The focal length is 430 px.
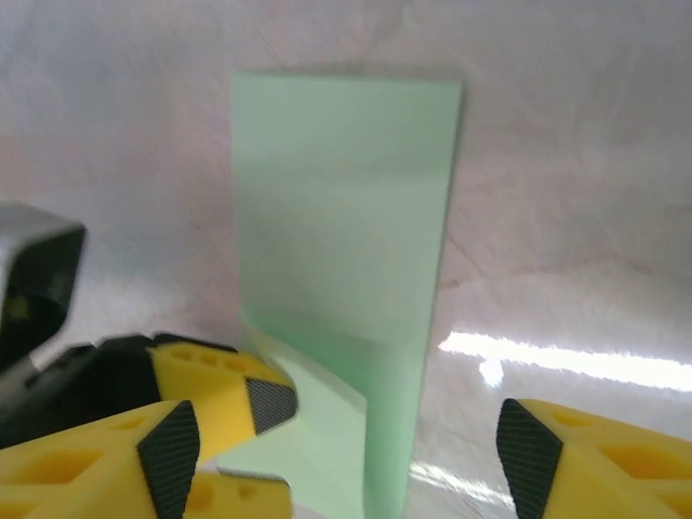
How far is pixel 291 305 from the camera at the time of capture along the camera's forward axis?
0.186 meters

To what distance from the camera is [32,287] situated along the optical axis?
0.129 metres

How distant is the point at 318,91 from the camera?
0.147 metres

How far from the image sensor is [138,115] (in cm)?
20.4

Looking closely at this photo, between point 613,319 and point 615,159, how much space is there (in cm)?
4.4

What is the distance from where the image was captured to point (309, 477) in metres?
0.212

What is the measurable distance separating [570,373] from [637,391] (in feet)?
0.056

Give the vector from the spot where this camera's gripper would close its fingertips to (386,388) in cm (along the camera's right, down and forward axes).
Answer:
(1.7, 1.6, 7.7)

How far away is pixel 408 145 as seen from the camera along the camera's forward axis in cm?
13.5

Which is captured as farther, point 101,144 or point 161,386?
point 101,144

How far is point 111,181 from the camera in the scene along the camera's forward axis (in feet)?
0.771

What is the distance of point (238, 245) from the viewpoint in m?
0.193

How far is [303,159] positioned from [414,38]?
0.057 meters

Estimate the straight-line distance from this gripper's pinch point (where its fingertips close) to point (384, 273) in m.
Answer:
0.070

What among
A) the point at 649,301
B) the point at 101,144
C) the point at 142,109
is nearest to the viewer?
the point at 649,301

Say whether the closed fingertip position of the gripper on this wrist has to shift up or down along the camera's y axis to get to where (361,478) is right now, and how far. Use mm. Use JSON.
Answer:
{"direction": "down", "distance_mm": 63}

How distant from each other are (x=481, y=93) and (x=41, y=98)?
0.259m

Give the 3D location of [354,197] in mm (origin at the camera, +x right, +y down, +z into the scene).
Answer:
(5, -23, 152)

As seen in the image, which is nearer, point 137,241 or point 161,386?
point 161,386

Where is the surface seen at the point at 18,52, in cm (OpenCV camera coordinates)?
(-18.9, -12.3, 24.8)

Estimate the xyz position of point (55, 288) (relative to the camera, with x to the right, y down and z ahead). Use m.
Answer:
(-0.097, 0.009, 0.142)

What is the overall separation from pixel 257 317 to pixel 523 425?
141mm

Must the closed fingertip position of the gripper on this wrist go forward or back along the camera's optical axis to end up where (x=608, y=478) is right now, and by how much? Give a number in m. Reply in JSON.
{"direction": "back", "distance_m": 0.034}

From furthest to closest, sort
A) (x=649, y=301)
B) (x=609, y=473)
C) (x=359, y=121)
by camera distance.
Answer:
1. (x=359, y=121)
2. (x=649, y=301)
3. (x=609, y=473)

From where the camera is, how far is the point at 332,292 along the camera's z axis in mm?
171

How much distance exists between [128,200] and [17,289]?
0.120 m
